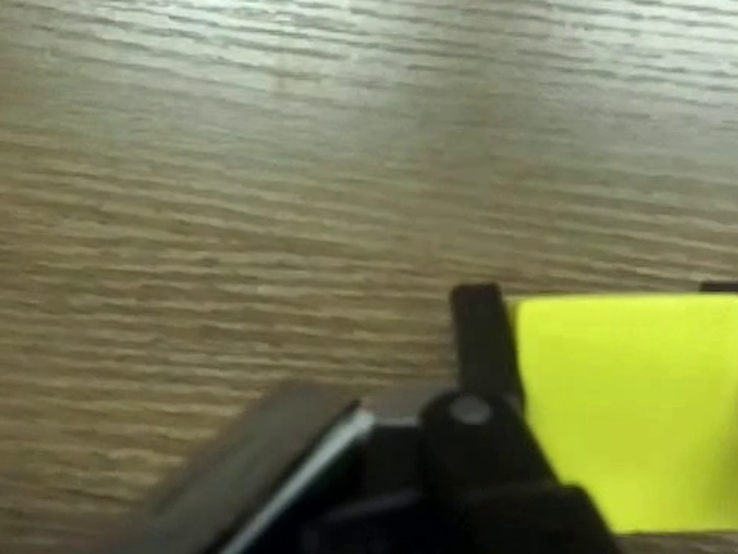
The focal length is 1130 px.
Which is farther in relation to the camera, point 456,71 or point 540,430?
point 456,71

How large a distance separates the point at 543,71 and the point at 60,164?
10.0 cm

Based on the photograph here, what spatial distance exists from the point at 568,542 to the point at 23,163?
0.540 ft

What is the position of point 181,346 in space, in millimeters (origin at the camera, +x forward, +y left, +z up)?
(229, 37, -14)

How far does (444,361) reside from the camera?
228mm

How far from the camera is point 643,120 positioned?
8.79 inches

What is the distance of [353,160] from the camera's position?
23.0 centimetres

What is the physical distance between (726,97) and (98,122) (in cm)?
12.8

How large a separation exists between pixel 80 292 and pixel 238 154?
0.04 m

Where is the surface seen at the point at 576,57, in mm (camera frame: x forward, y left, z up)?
(224, -42, 44)

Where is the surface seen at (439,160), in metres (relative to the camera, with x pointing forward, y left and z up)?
(0.228, -0.015, 0.024)

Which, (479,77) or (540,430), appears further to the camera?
(479,77)

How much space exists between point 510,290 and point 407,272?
21 millimetres

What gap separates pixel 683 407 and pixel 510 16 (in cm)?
10.8

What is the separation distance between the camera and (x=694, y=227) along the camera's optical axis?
0.22 m

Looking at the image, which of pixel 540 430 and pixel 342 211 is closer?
pixel 540 430

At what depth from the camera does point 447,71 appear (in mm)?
228

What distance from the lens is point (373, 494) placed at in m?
0.12

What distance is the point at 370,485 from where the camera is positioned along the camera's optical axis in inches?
4.83

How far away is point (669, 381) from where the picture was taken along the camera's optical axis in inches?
5.69

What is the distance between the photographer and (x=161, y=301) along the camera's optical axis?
0.752 ft
